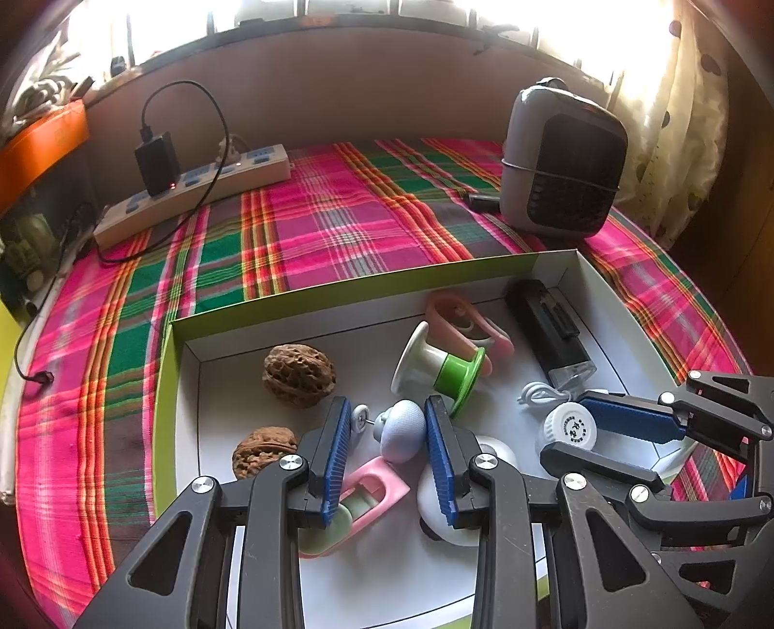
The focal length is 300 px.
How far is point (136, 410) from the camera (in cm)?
11.9
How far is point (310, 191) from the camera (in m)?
0.264
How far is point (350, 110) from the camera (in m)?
0.362
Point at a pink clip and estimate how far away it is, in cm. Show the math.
Location: (453, 317)
Opposite edges: (426, 308), (507, 358)
Size in the image = √((507 - 426)² + (358 - 308)²) = 95 px
Real size ≈ 4.8 cm
Distance = focal length × real size / size in the image = 300 × 4.8 / 95 = 15.2 cm
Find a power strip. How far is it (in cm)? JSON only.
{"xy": [261, 167], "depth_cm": 26.1}
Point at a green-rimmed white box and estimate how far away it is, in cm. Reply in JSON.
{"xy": [393, 577], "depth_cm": 8.6}
